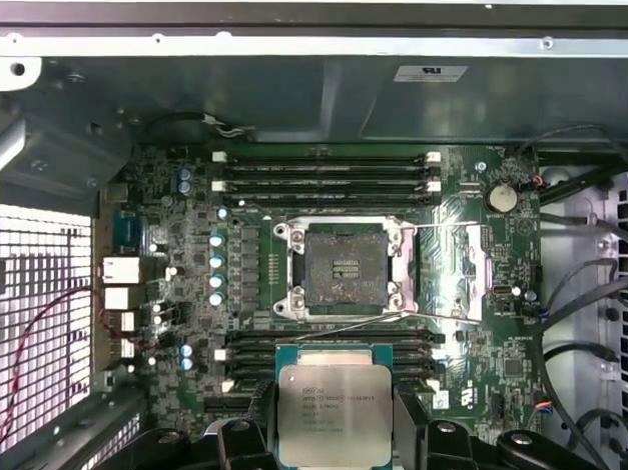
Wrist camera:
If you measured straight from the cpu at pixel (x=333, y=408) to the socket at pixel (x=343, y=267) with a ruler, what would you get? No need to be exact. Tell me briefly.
Looks like 0.14 m.
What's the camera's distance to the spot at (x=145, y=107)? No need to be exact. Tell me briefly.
0.21 m, roughly.
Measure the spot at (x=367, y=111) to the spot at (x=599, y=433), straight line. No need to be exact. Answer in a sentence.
The distance is about 0.30 m.
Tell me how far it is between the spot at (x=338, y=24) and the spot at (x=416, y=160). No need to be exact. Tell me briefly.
Close to 0.16 m.
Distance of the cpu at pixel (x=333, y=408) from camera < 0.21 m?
yes
